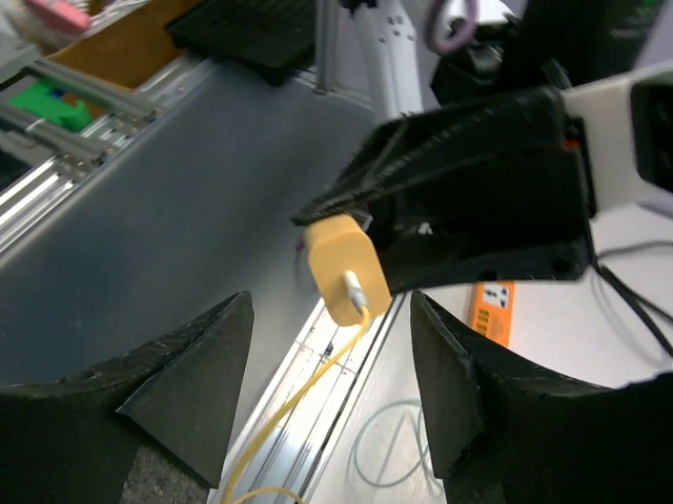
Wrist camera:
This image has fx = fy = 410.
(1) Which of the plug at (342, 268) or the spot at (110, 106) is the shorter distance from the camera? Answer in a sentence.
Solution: Measured from the camera, the closer of the plug at (342, 268) and the spot at (110, 106) is the plug at (342, 268).
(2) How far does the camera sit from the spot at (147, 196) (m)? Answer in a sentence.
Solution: Along the camera's viewing axis, the spot at (147, 196) is 0.628 m out.
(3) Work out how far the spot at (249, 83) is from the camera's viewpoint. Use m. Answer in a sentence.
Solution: The distance from the camera to the spot at (249, 83) is 0.791 m.
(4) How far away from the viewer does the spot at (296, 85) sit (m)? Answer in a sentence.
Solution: The z-distance from the camera to the spot at (296, 85) is 0.802 m.
